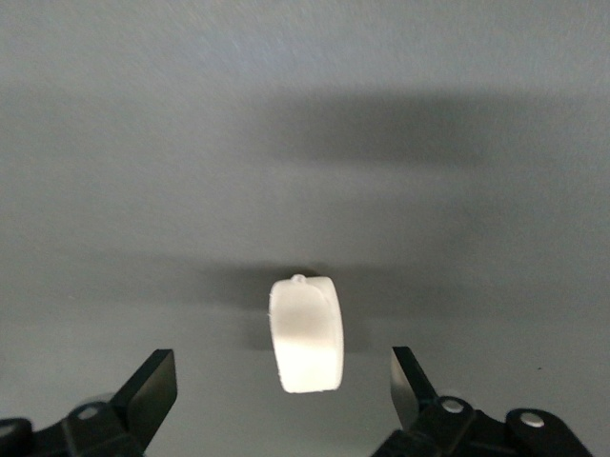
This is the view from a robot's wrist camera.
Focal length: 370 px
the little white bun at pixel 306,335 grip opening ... 3.9 centimeters
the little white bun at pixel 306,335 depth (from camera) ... 19.8 centimeters
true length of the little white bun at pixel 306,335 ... 6.6 centimeters
